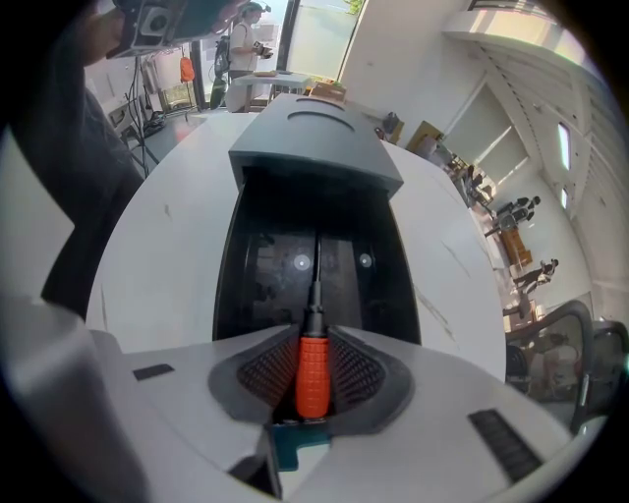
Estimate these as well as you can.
1. Need the farther of the screwdriver seen at (313, 366) and the spot at pixel (442, 160) from the camera.
The spot at pixel (442, 160)
2. Is the distance from the camera to the spot at pixel (235, 159) greater than the distance to the spot at pixel (397, 150)? True or false?
False
3. Depth-wise, how much farther is the spot at pixel (428, 139) than the spot at pixel (182, 282)?
77.4 in
4. how far between the screwdriver seen at (313, 366) and the spot at pixel (428, 139)
148.0 in
